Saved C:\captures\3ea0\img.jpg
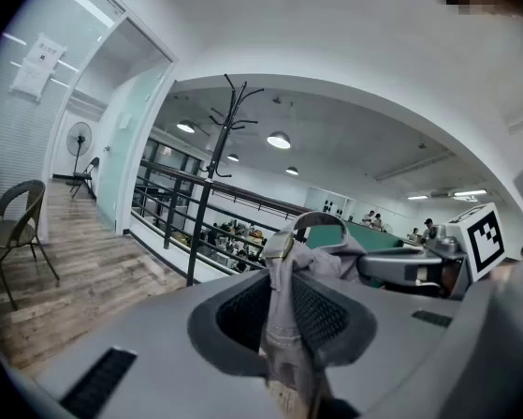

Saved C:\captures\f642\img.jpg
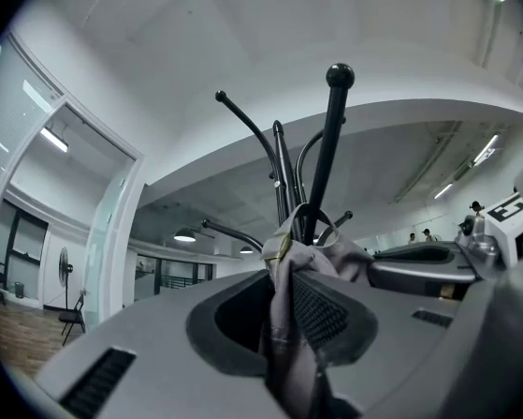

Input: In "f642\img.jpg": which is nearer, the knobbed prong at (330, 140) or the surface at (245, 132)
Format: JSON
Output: {"answer": "knobbed prong at (330, 140)"}
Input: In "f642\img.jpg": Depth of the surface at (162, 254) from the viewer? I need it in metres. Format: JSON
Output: {"answer_m": 3.93}
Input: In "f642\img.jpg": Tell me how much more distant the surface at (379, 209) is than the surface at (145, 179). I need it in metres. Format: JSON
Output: {"answer_m": 3.65}
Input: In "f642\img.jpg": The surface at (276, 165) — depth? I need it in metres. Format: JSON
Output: {"answer_m": 0.26}
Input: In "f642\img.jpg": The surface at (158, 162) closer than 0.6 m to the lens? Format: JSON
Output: {"answer": false}
